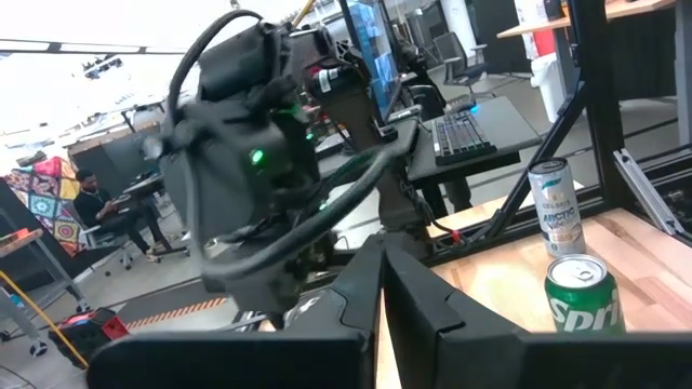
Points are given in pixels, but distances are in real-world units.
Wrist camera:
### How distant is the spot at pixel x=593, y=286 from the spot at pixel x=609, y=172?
0.3 m

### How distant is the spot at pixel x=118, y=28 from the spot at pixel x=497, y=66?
4.7 m

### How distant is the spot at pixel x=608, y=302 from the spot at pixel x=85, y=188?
4.8 m

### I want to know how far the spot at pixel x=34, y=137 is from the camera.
4.2 m

